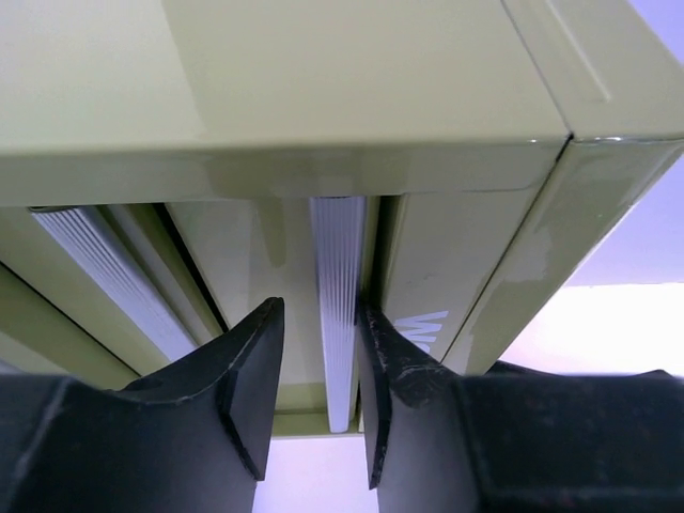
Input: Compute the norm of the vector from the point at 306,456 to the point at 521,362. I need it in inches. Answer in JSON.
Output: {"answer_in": 15.0}
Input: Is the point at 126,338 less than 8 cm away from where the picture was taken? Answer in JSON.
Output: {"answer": false}
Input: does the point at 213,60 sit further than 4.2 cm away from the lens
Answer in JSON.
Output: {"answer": true}
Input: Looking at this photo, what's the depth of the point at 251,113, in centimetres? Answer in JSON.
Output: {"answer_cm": 8.2}
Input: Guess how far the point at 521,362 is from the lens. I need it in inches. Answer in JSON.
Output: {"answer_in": 27.4}
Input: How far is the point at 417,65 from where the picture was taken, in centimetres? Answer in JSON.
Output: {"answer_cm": 9.0}
